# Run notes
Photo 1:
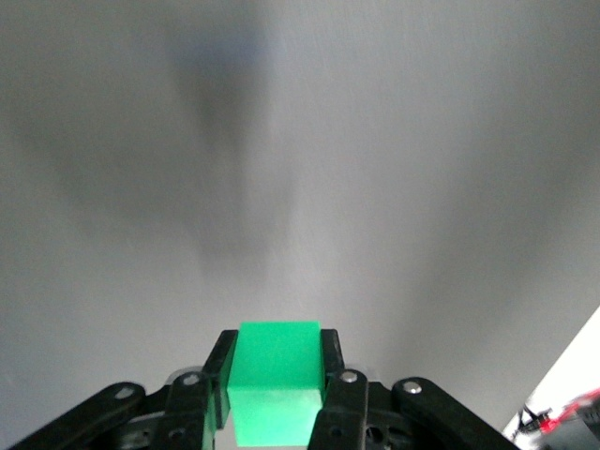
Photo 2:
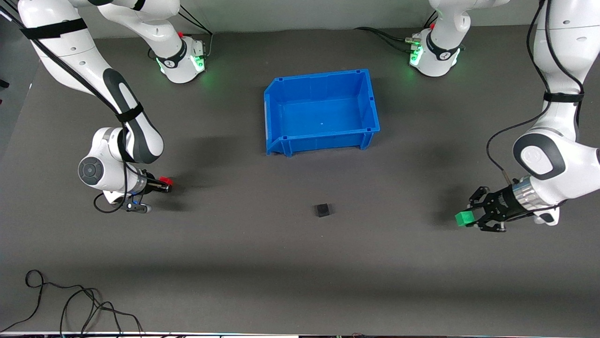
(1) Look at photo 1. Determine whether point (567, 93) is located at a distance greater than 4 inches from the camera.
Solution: yes
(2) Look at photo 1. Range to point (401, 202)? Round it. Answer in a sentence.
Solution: I'd say 10 inches.
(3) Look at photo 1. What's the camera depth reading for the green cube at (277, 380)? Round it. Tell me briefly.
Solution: About 5 inches.
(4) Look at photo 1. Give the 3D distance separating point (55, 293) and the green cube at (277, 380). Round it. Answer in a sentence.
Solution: It comes to 8 inches.
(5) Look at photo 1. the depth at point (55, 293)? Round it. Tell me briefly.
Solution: Somewhere near 10 inches.
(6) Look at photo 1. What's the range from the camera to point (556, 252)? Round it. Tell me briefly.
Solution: 12 inches, roughly.
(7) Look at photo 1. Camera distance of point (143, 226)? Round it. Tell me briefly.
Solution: 9 inches from the camera.
